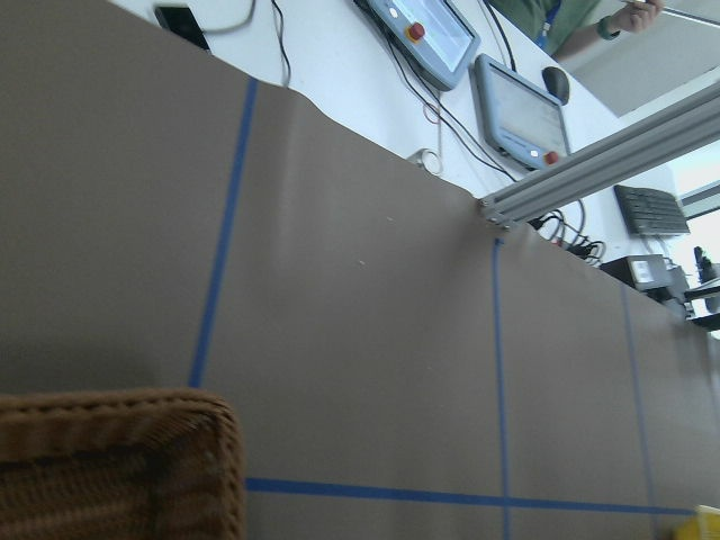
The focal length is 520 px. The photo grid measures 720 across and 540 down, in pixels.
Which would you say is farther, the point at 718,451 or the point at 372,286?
the point at 718,451

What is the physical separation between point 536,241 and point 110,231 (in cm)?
61.1

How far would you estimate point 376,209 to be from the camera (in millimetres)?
629

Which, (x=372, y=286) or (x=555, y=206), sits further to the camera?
(x=555, y=206)

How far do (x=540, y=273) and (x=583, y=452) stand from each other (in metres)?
0.264

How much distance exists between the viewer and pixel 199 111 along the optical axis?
480mm

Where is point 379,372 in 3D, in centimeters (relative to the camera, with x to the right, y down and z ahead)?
(2.2, 11.1, 57.5)

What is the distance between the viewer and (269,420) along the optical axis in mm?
487

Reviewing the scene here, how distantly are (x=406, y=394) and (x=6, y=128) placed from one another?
447mm

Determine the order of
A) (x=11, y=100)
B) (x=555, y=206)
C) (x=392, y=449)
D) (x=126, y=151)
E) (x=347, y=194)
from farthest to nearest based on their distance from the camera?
(x=555, y=206) > (x=347, y=194) > (x=392, y=449) > (x=126, y=151) > (x=11, y=100)

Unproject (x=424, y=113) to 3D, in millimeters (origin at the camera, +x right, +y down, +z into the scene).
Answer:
(105, -259, 848)

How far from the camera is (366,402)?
0.557 meters

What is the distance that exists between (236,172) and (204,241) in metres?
0.081

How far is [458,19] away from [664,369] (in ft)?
2.418

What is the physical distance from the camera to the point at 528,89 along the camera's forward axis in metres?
1.067

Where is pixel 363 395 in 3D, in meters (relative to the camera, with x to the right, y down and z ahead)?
(0.004, 0.132, 0.558)

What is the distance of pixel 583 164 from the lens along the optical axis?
633 mm

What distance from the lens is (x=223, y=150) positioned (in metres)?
0.491

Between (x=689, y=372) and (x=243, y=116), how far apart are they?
0.970 m

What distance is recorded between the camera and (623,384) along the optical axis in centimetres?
85.6

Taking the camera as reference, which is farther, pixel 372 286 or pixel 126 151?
pixel 372 286

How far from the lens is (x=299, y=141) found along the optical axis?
569mm

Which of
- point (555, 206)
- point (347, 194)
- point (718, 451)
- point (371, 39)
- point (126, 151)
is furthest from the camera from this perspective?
point (718, 451)
